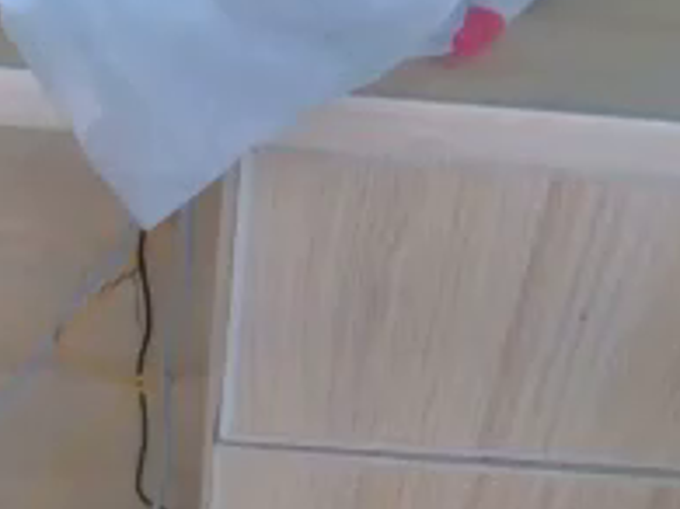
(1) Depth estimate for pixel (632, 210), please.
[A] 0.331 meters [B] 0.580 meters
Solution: A
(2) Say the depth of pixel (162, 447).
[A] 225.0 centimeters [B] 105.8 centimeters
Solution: B
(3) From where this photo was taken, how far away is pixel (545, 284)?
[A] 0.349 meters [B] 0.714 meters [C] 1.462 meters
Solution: A
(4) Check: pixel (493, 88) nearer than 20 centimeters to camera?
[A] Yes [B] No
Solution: B
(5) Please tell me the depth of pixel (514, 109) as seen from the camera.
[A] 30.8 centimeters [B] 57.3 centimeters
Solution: A
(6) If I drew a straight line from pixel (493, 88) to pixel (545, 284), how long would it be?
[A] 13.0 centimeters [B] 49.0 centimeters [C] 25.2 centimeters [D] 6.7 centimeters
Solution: D
